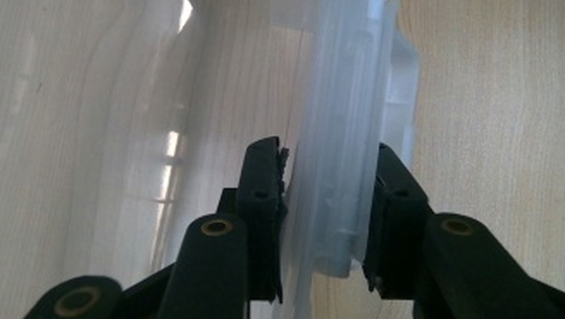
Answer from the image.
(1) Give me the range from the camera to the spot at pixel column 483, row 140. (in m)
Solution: Roughly 0.178 meters from the viewpoint.
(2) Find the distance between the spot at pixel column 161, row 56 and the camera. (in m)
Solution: About 0.174 meters.
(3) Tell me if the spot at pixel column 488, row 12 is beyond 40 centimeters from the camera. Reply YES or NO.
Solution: NO.
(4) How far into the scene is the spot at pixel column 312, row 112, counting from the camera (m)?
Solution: Depth: 0.079 meters.
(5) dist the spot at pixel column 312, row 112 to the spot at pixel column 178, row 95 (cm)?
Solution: I'd say 11.1 centimeters.
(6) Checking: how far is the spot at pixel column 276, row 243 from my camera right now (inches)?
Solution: It's about 3.1 inches away.
